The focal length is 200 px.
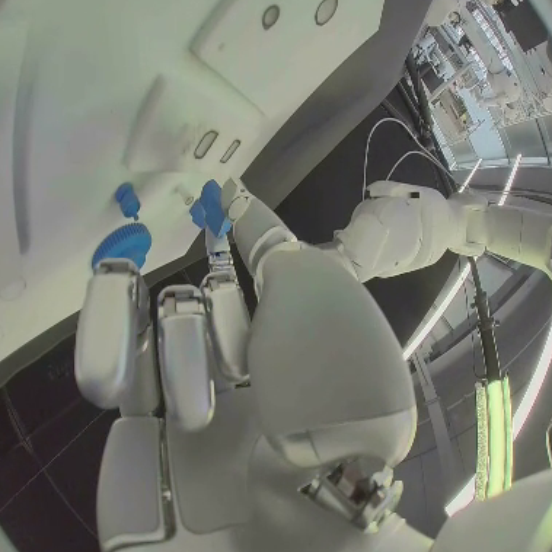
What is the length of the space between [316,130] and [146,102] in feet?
1.00

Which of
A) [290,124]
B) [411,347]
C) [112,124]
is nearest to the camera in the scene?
[112,124]

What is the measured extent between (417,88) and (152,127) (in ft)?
2.28

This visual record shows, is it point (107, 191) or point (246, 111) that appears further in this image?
point (246, 111)

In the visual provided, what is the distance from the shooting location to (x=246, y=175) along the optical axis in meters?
0.26

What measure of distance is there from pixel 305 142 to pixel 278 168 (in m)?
0.06

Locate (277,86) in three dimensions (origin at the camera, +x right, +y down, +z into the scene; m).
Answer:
(0.003, -0.126, 0.134)

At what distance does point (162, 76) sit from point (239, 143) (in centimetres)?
10.1

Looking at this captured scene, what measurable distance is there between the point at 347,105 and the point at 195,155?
30.8cm

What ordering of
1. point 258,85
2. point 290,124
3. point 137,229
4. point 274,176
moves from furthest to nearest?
point 274,176 > point 290,124 > point 137,229 > point 258,85

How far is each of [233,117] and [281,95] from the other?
0.177 ft

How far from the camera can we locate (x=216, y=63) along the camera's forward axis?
78 mm

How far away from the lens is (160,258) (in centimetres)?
25.0

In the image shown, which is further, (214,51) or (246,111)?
(246,111)

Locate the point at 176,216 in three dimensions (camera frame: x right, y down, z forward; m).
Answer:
(-0.110, -0.053, 0.197)

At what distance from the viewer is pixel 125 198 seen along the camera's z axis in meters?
0.10

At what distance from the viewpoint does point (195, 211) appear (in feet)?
0.67

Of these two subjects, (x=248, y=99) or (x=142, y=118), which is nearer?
(x=142, y=118)

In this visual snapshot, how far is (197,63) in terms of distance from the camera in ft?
0.25

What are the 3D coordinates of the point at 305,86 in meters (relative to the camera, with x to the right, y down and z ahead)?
(0.031, -0.153, 0.162)

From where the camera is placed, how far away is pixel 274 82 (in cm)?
12.6

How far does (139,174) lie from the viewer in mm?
107

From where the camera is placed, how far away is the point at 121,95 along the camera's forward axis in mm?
58
